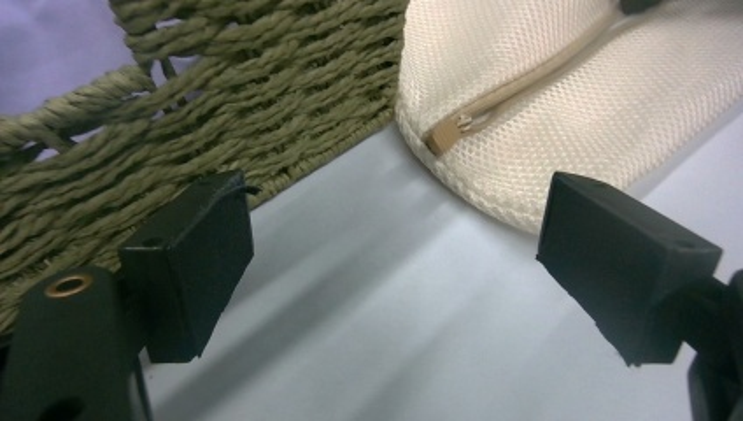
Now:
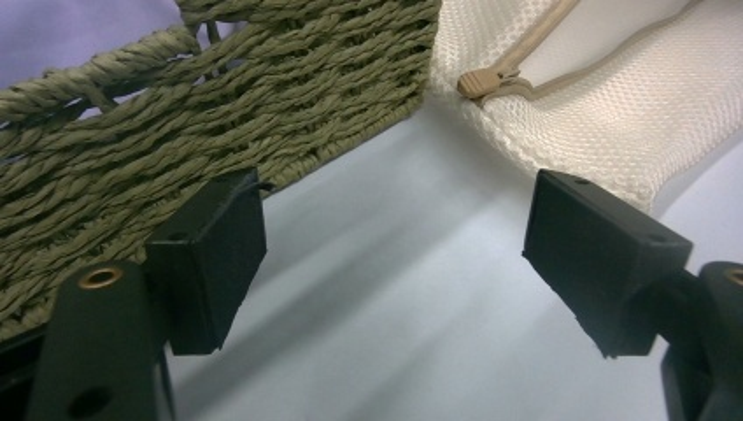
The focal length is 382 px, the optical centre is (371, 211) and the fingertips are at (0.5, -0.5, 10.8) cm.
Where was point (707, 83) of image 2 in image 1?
[675, 81]
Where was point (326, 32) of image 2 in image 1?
[286, 58]
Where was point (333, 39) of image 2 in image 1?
[295, 64]
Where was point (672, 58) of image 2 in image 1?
[641, 57]
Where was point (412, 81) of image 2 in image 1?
[382, 96]
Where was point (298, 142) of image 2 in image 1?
[268, 163]
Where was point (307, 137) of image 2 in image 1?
[277, 157]
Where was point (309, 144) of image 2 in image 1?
[279, 164]
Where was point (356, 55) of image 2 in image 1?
[320, 76]
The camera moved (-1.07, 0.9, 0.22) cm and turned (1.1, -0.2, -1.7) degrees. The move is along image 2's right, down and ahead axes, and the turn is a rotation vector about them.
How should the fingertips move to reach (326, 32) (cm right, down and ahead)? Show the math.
Same point in image 1: (286, 58)
Lens distortion: small
Without the rotation = (286, 58) rotated by (-1.1, 0.2, 1.7) degrees = (292, 64)
Parallax in x = 292 − 326 = -34 px
Pixels from centre = 292 − 371 = -79 px
Depth = (focal length × move right − pixels from centre × move ahead) ÷ parallax = (382 × (-1.07) − (-79) × 0.22) ÷ (-34) = (-408.74 − (-17.38)) ÷ (-34) = -391.36 ÷ (-34) = 11.5 cm
Right of the camera = (x − centre x) × depth ÷ focal length = (326 − 371) × 11.5 ÷ 382 = -1.4 cm
Down from the camera = (y − centre y) × depth ÷ focal length = (32 − 211) × 11.5 ÷ 382 = -5.4 cm
Offset = (right, down, depth) − fingertips = (-1.4, -5.4, 11.5) − (0.5, -0.5, 10.8) = (-1.9, -4.9, 0.7) cm
Between the fingers? no
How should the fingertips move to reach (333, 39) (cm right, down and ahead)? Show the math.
Same point in image 1: (295, 64)
Lens distortion: small
Without the rotation = (295, 64) rotated by (-1.1, 0.2, 1.7) degrees = (301, 70)
Parallax in x = 301 − 333 = -32 px
Pixels from centre = 301 − 371 = -70 px
Depth = (focal length × move right − pixels from centre × move ahead) ÷ parallax = (382 × (-1.07) − (-70) × 0.22) ÷ (-32) = (-408.74 − (-15.4)) ÷ (-32) = -393.34 ÷ (-32) = 12.3 cm
Right of the camera = (x − centre x) × depth ÷ focal length = (333 − 371) × 12.3 ÷ 382 = -1.2 cm
Down from the camera = (y − centre y) × depth ÷ focal length = (39 − 211) × 12.3 ÷ 382 = -5.5 cm
Offset = (right, down, depth) − fingertips = (-1.2, -5.5, 12.3) − (0.5, -0.5, 10.8) = (-1.7, -5.0, 1.5) cm
Between the fingers? no
